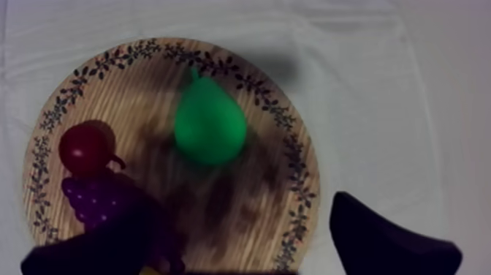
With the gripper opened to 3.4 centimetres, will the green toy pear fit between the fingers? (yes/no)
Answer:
no
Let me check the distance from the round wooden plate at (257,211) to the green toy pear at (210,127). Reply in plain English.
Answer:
My estimate is 10.3 centimetres.
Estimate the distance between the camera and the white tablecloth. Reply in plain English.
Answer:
Looks like 31.3 centimetres.
